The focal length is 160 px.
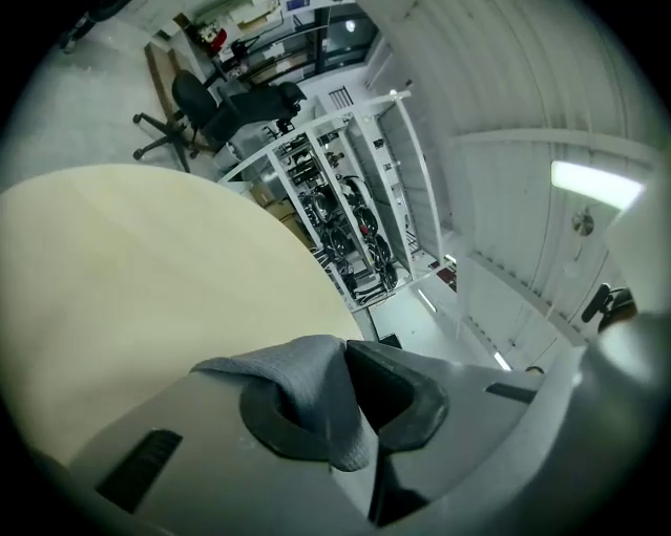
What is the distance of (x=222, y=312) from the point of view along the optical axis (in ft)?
0.450

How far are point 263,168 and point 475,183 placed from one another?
2.764 meters

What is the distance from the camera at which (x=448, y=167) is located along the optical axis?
67.20 inches

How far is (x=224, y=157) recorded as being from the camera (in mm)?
1220

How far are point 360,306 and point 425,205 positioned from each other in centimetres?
141.7

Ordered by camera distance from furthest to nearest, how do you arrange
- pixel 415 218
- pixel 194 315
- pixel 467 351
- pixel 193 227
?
1. pixel 467 351
2. pixel 415 218
3. pixel 193 227
4. pixel 194 315

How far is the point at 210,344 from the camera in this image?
108 mm

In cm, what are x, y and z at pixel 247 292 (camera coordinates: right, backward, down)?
(-11.3, -18.7, 3.1)

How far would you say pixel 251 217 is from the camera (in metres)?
0.277

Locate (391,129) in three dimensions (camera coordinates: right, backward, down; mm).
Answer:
(580, -1288, -1463)

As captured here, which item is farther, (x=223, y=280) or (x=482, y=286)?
(x=482, y=286)

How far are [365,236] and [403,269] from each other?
1.019 m

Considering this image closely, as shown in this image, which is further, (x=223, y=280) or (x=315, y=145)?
(x=315, y=145)

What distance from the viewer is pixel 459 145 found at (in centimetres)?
144.9

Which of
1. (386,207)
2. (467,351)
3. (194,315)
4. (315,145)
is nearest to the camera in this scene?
(194,315)

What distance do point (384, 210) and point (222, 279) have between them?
5.817ft

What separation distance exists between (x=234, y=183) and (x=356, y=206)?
1192 millimetres

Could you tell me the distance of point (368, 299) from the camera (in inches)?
73.18

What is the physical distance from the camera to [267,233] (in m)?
0.310

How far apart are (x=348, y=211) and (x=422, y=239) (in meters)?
1.308

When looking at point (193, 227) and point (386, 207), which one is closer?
point (193, 227)

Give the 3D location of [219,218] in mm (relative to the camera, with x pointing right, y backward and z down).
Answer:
(-163, -189, -69)

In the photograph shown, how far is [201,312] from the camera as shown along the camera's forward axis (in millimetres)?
114
